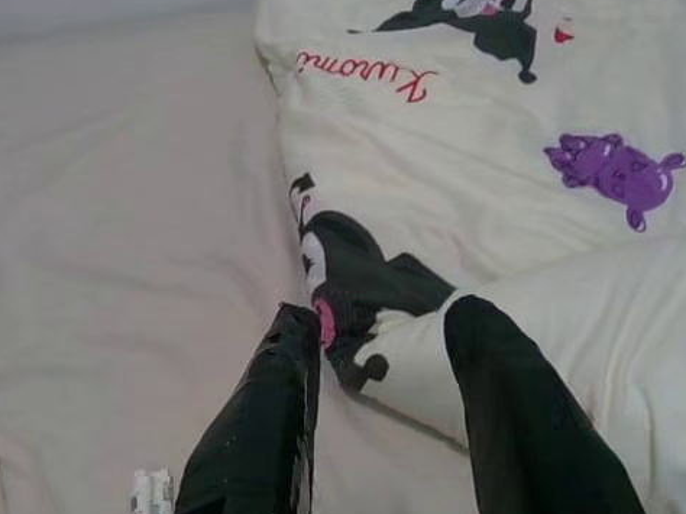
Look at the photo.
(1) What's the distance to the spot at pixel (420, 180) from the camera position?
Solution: 20.3 inches
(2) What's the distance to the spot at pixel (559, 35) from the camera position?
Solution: 25.4 inches
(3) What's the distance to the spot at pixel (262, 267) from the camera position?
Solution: 20.7 inches
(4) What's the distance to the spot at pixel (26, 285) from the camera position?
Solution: 21.0 inches
